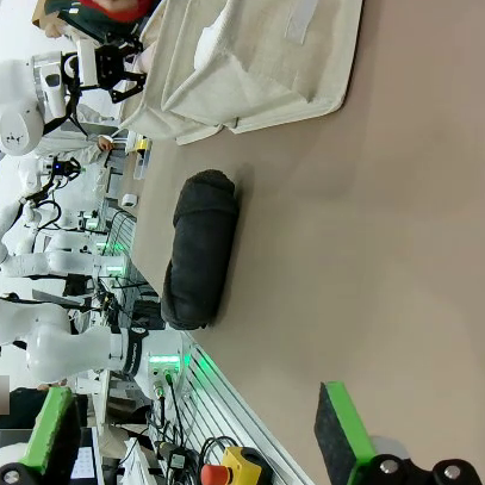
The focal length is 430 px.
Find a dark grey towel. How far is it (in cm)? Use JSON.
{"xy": [205, 221], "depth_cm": 53.8}
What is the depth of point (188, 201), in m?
0.543
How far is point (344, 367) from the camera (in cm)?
32.9
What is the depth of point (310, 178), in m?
0.415
